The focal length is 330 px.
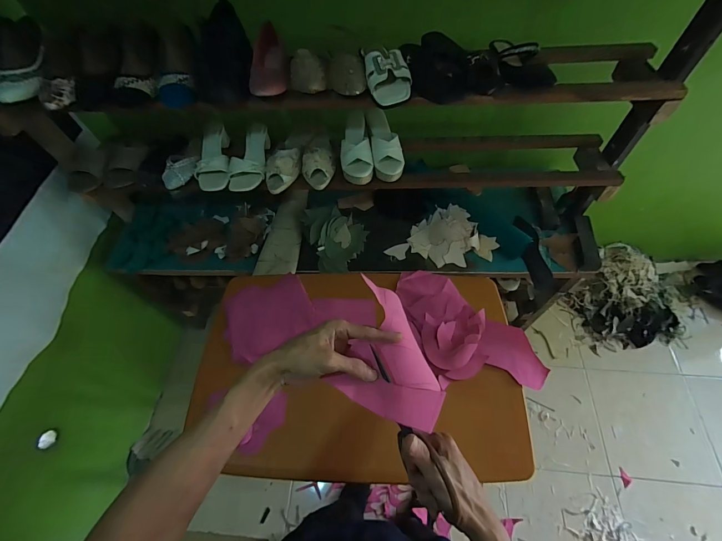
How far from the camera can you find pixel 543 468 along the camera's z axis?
120.7 cm

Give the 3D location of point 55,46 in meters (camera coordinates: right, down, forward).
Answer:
(-0.646, -0.475, 0.694)

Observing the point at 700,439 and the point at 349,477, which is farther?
the point at 700,439

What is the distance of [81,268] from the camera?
3.268 ft

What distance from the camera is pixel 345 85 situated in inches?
25.51

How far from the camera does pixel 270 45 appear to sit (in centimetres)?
73.2

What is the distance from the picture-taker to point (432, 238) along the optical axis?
3.377ft

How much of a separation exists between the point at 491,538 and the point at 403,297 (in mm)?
553

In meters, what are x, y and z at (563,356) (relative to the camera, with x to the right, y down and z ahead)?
(0.875, 0.371, 1.414)

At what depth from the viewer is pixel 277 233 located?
1035 mm

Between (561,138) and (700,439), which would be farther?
(700,439)

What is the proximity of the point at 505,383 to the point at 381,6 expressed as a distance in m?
1.006

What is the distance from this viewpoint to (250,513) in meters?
1.179

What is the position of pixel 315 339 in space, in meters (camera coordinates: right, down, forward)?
(-0.055, 0.083, 0.396)

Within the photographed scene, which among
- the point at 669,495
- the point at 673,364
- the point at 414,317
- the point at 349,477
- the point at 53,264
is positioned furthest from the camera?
the point at 673,364

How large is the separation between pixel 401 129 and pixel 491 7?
1.238ft

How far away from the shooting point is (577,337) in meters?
1.448

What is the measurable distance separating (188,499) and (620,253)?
187.5 centimetres

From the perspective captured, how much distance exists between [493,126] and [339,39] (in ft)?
1.969

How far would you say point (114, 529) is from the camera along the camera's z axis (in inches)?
11.60

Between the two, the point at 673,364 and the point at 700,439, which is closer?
the point at 700,439

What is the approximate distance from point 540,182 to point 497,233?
243 millimetres

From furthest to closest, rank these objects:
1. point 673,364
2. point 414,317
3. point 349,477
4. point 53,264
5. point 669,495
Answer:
point 673,364
point 669,495
point 53,264
point 414,317
point 349,477
